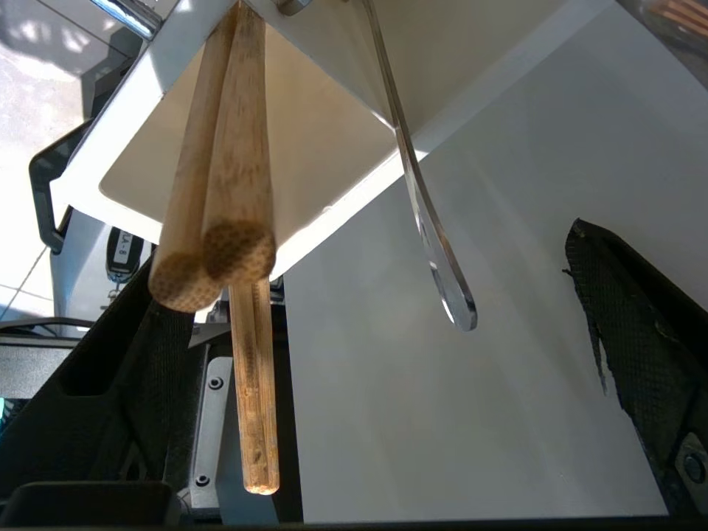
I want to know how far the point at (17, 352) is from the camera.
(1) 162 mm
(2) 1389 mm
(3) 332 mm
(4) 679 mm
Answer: 3
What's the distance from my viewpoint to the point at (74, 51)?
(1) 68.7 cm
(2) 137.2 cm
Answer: 1
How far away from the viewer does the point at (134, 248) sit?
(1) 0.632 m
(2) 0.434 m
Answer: 2
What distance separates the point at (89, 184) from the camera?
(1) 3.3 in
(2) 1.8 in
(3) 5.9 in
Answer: 3
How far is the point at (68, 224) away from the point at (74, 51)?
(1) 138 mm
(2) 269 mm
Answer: 2
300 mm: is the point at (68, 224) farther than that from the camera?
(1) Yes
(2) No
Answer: 1
